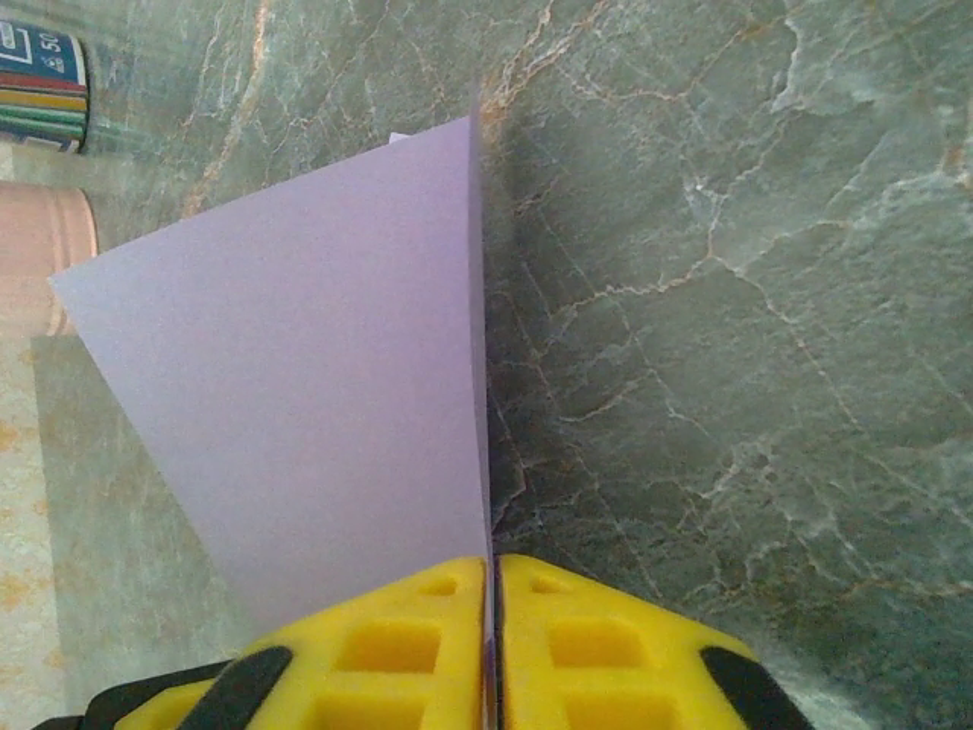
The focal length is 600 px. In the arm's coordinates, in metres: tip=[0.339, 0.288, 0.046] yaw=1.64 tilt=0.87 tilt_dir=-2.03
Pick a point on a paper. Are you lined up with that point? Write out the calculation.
Paper: at (345, 303)
Where the gripper would land, going straight down: (598, 539)
Offset right in the picture ≈ -0.041 m
Offset up in the picture ≈ 0.045 m
Picture right, in the arm's axes = (cos(yaw), sin(yaw)) = (cos(1.64), sin(1.64)) = (-0.069, 0.998)
Picture up, in the arm's axes = (-sin(yaw), cos(yaw)) = (-0.998, -0.069)
Move = offset right × picture right + offset up × picture up = -0.041 × (-0.069, 0.998) + 0.045 × (-0.998, -0.069) = (-0.042, -0.044) m
Goal = tip + move = (0.339, 0.288) + (-0.042, -0.044) = (0.297, 0.244) m
Distance to move = √((-0.042)² + (-0.044)²) = 0.061 m
Lined up (within 0.02 m)? 0.061 ≥ 0.02, so no
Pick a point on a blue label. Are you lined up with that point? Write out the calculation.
Blue label: at (35, 52)
Where the gripper would land, going straight down: (598, 539)
Offset right in the picture ≈ -0.338 m
Offset up in the picture ≈ 0.186 m
Picture right, in the arm's axes = (cos(yaw), sin(yaw)) = (cos(1.64), sin(1.64)) = (-0.069, 0.998)
Picture up, in the arm's axes = (-sin(yaw), cos(yaw)) = (-0.998, -0.069)
Move = offset right × picture right + offset up × picture up = -0.338 × (-0.069, 0.998) + 0.186 × (-0.998, -0.069) = (-0.162, -0.350) m
Goal = tip + move = (0.339, 0.288) + (-0.162, -0.350) = (0.177, -0.062) m
Distance to move = √((-0.162)² + (-0.350)²) = 0.386 m
Lined up (within 0.02 m)? 0.386 ≥ 0.02, so no
